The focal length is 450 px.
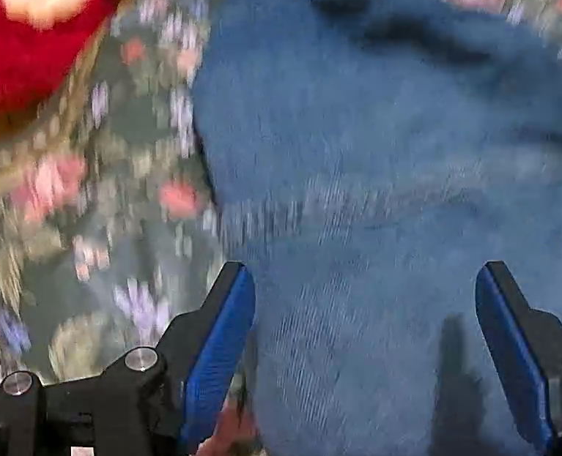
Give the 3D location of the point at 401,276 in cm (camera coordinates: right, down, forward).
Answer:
(4.4, 1.8, 16.2)

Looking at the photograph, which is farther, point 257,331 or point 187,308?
point 187,308

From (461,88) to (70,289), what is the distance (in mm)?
209

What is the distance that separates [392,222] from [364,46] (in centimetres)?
9.9

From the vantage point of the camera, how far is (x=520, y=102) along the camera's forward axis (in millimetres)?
185

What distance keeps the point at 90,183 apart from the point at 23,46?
22.9 cm

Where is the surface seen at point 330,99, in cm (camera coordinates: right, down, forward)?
(2.2, -5.8, 19.7)

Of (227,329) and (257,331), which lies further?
(257,331)

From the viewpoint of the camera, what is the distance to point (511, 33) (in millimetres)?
188

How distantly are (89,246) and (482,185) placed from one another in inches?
7.21

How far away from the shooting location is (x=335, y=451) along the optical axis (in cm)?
14.2

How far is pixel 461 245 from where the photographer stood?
0.538 feet

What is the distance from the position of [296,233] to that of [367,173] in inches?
1.49

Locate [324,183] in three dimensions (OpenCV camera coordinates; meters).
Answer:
(0.017, -0.018, 0.178)

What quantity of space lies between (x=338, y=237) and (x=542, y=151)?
102 mm

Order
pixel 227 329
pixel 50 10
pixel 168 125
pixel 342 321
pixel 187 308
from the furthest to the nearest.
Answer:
pixel 50 10
pixel 168 125
pixel 187 308
pixel 342 321
pixel 227 329

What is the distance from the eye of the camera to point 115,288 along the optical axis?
201mm

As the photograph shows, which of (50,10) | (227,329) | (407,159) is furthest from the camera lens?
(50,10)

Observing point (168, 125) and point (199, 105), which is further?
point (168, 125)

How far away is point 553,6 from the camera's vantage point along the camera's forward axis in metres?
0.312

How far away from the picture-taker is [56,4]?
0.362 metres

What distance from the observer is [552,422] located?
6.0cm

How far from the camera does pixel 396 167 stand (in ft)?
0.585
